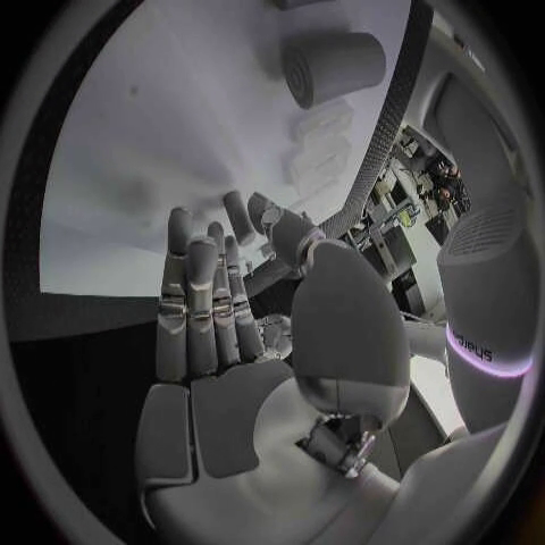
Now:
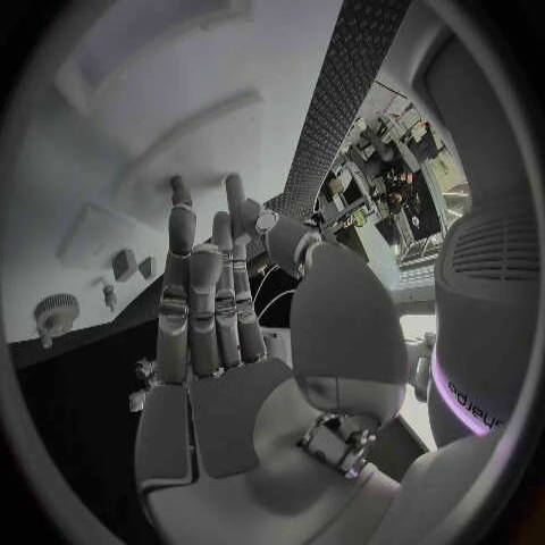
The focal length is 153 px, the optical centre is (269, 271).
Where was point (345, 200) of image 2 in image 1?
[393, 201]
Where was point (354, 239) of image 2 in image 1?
[401, 239]
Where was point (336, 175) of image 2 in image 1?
[381, 178]
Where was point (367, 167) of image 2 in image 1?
[412, 164]
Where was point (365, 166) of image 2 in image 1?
[410, 163]
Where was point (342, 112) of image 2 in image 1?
[376, 162]
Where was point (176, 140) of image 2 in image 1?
[309, 196]
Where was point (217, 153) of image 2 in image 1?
[319, 198]
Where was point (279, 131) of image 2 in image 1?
[344, 183]
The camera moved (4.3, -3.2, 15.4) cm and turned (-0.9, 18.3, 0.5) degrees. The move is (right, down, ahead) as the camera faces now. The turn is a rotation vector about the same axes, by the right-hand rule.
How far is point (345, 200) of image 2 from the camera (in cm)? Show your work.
Same point in image 1: (393, 201)
Lens distortion: too large to triangulate
Depth ≈ 133.2 cm
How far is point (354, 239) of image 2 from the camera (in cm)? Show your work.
Same point in image 1: (401, 239)
Lens distortion: too large to triangulate
Depth ≈ 114.8 cm
